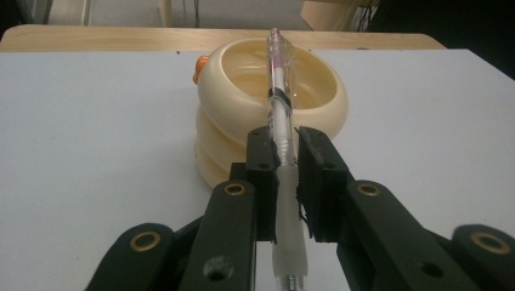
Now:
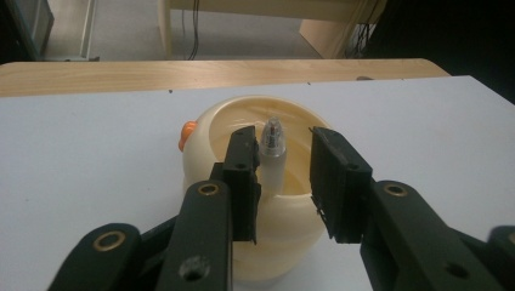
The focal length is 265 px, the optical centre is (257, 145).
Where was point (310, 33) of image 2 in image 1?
[311, 16]
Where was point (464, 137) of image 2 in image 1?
[457, 102]
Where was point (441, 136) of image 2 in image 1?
[435, 100]
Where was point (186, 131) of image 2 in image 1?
[199, 64]
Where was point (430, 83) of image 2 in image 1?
[427, 54]
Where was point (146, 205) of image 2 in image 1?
[160, 145]
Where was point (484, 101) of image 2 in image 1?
[479, 72]
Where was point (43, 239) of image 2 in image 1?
[71, 168]
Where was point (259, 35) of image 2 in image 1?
[260, 18]
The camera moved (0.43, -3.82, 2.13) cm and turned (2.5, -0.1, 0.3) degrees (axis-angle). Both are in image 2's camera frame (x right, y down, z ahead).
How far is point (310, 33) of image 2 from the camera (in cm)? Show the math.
In image 1: (311, 16)
Lens distortion: small
Corrected for the turn = (311, 16) rotated by (-2.5, 0.1, -0.3) degrees = (310, 30)
Shift in y = 30 - 33 = -3 px, too small to triangulate
Estimated depth ≈ 201.8 cm
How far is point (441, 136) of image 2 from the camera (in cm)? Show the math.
In image 1: (435, 100)
Lens distortion: small
Corrected for the turn = (435, 100) rotated by (-2.5, 0.1, -0.3) degrees = (434, 111)
Shift in y = 111 - 136 = -25 px
Pixels from centre = 111 - 145 = -34 px
Depth = (focal length × move down - pixels from centre × move ahead) / shift = (265 × (-3.82) - (-34) × 2.13) / (-25) = (-1012.3 - (-72.42)) / (-25) = -939.88 / (-25) = 37.6 cm
